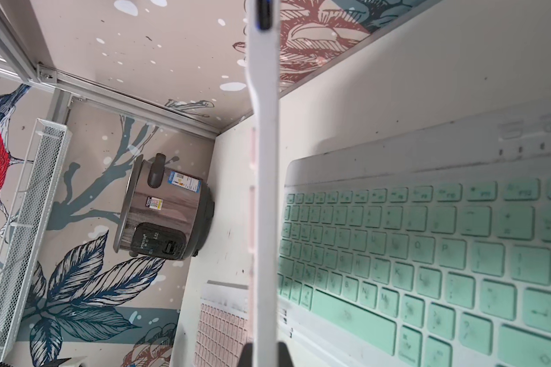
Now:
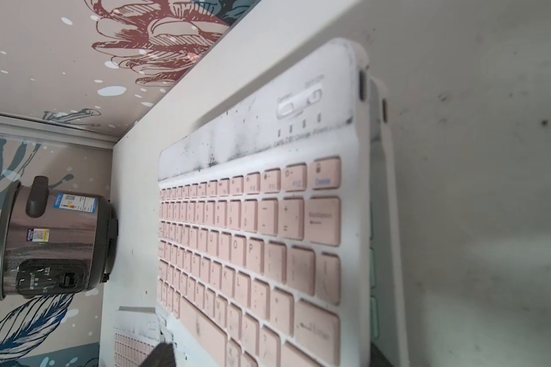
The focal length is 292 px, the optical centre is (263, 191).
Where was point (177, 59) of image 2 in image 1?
[305, 62]
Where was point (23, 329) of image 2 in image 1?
[122, 282]
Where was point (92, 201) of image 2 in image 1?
[196, 182]
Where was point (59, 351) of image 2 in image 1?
[146, 309]
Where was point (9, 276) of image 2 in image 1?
[127, 233]
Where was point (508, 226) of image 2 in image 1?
out of view
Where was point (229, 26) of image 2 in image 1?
[371, 34]
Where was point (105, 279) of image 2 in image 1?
[195, 254]
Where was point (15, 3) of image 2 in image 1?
[187, 5]
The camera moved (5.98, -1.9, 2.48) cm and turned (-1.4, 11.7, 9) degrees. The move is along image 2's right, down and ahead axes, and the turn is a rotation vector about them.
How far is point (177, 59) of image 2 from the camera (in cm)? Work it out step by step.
In image 1: (305, 62)
Lens distortion: small, but non-square pixels can throw off triangulation
Depth by eye: about 38.2 cm
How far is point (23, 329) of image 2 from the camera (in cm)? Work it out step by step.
In image 1: (122, 282)
Lens distortion: small, but non-square pixels can throw off triangulation
Depth by eye: about 62.4 cm
